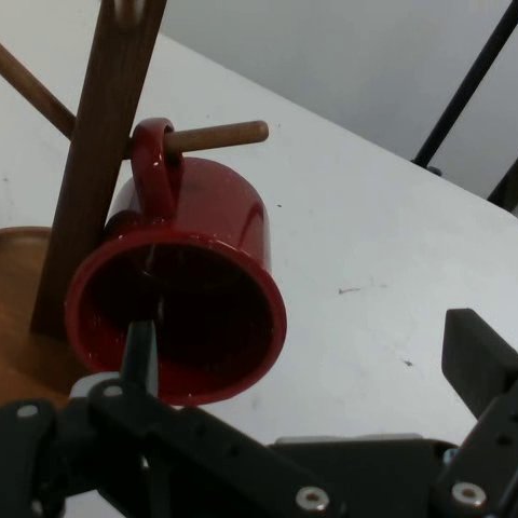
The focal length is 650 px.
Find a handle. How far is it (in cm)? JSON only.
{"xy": [158, 178], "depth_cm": 27.9}
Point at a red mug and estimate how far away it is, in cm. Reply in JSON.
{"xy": [181, 259], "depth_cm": 36.0}
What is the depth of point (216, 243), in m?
0.270
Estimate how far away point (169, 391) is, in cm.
32.0
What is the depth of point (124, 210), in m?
0.306
